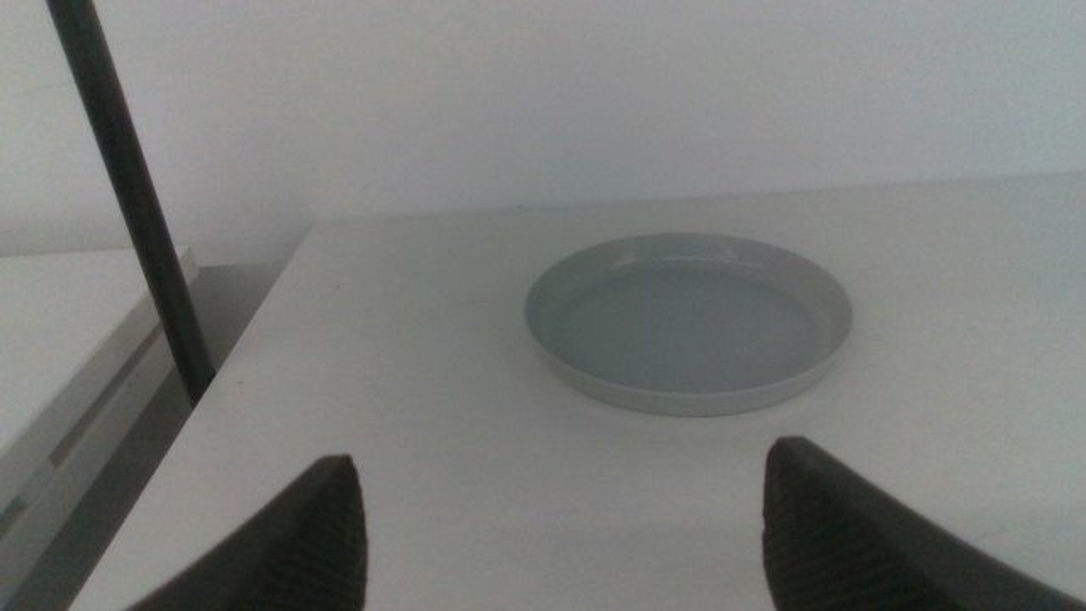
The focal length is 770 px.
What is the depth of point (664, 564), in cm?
30.5
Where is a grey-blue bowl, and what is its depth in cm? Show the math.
Position in the image: (689, 319)
Edges: (526, 325), (850, 325)
Span in pixels = 850 - 526 = 324 px
Actual span ≈ 18.1 cm
Depth = focal length × actual span / span in pixels = 770 × 18.1 / 324 = 43.0 cm
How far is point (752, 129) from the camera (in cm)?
60.1
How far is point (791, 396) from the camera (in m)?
0.39
